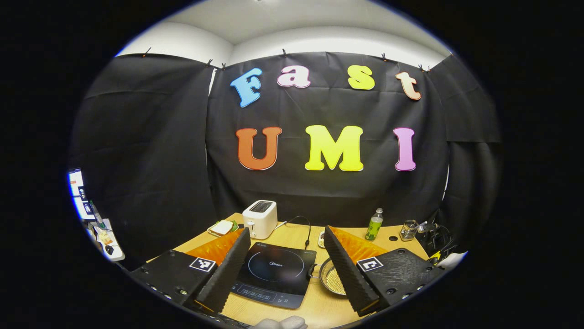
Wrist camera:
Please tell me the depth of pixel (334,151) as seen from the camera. Roughly 78.5 cm.
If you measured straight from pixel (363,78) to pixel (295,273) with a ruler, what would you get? Roughly 118.0 cm.
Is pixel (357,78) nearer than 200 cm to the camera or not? Yes.
